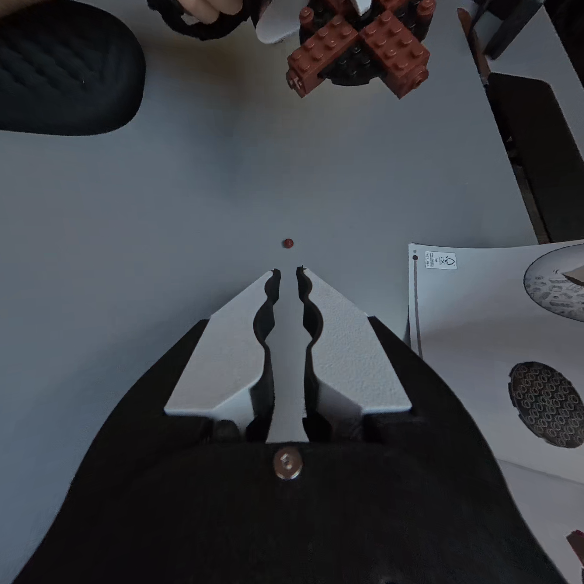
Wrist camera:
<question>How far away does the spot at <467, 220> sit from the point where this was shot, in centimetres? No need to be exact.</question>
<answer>25 cm</answer>
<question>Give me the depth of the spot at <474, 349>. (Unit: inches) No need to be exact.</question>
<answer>7 in</answer>
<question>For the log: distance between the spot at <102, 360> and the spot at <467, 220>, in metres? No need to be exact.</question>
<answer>0.33 m</answer>
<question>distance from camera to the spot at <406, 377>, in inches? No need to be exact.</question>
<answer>3 in</answer>
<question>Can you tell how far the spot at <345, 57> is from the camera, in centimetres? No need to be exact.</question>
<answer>12 cm</answer>
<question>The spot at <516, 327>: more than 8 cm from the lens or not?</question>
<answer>yep</answer>
